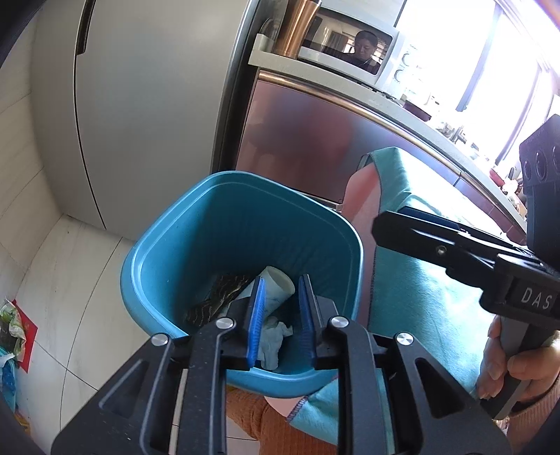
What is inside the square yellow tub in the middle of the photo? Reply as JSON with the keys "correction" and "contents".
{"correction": "The tub is rounded and blue, not square and yellow.", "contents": ["a white cup-like object", "a crumpled white item", "a dark brown crinkled item"]}
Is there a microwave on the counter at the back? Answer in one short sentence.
Yes, there is a microwave on the counter.
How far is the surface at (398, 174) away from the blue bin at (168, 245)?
33.6cm
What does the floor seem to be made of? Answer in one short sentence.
The floor seems to be made of pale ceramic tiles.
